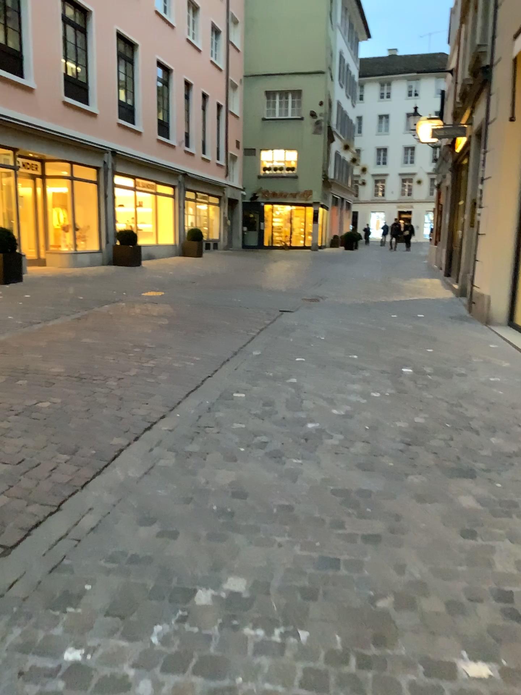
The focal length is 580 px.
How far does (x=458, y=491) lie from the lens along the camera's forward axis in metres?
2.81

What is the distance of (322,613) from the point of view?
191 centimetres

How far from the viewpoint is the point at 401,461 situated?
318 centimetres

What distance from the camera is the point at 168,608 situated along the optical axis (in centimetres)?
194

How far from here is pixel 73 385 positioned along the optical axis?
14.6ft

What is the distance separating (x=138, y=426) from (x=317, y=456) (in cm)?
120

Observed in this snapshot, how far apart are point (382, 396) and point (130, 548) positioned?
2607mm

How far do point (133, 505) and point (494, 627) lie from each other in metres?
1.57

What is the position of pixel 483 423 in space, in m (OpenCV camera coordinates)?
(1.47, 0.55, 3.79)

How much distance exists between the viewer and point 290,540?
2.37 meters

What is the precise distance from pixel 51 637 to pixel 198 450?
63.1 inches

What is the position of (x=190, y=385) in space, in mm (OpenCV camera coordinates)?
(-563, 370, 4680)

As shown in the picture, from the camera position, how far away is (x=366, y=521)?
8.27 feet

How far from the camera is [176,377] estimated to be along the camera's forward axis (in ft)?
16.0

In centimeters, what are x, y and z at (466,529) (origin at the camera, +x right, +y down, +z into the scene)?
(88, 80, 245)

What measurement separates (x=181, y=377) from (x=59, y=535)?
2550mm

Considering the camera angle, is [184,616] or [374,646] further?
[184,616]

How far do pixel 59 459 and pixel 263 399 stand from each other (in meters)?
1.67

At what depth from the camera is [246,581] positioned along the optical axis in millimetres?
2096
